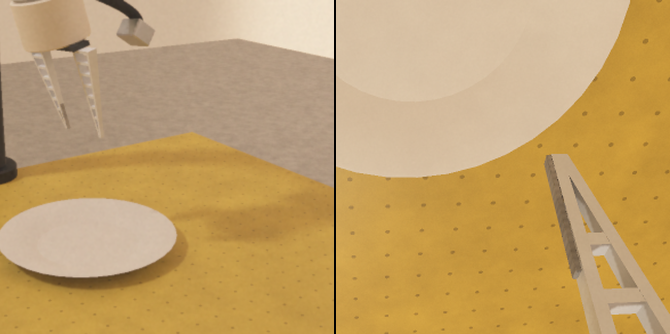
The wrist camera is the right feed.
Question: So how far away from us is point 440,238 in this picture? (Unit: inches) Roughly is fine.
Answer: Approximately 14in.

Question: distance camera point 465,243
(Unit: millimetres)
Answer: Approximately 361mm.

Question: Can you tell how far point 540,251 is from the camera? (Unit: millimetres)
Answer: Approximately 386mm.

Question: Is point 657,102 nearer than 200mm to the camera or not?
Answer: No.

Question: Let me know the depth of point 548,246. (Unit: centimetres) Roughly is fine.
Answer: Approximately 38cm.

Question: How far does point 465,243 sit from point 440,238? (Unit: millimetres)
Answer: Approximately 21mm.

